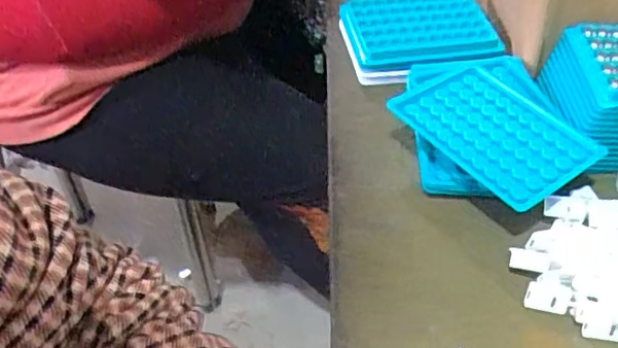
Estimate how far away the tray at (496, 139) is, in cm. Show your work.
Edges: (387, 102), (605, 153)
Real size ~ 16.3 cm
Size in the image = sqrt((605 - 387)**2 + (153 - 102)**2) = 224 px
Focal length ~ 580 px
Depth = focal length * real size / size in the image = 580 * 16.3 / 224 = 42.2 cm
